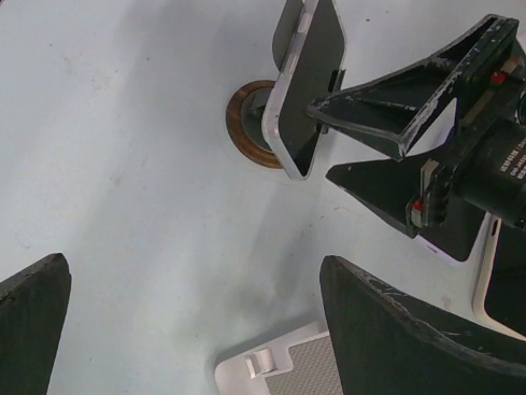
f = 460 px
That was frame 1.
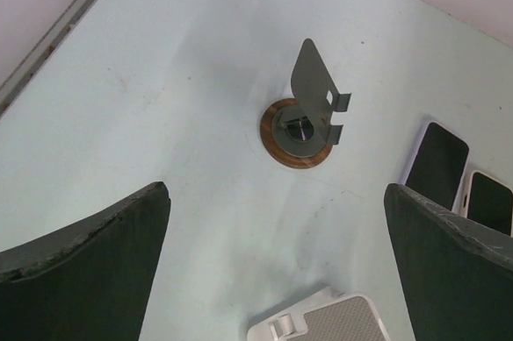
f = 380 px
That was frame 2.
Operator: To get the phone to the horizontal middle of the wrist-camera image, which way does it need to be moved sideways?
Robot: Left.
